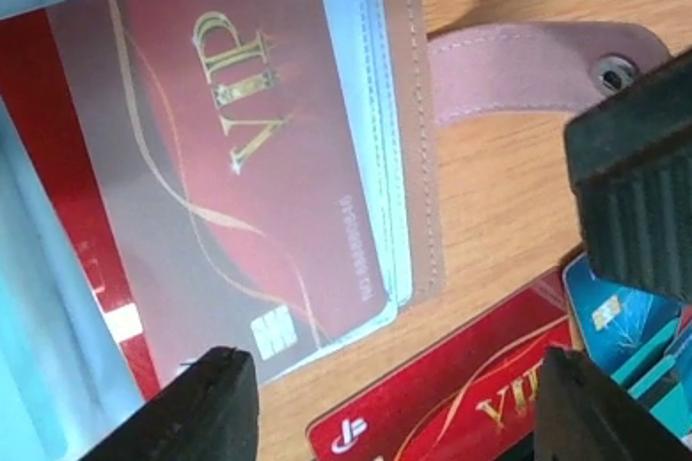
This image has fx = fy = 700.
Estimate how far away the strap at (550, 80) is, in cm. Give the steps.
True size ≈ 2.0 cm
Edges: (546, 22), (553, 113)
Apparent size = sqrt((553 - 546)^2 + (113 - 22)^2) = 91 px
Depth = focal length * true size / apparent size = 700 * 2.0 / 91 = 15.4 cm
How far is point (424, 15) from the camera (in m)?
0.14
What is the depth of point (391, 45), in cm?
13.9
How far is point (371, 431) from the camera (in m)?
0.18
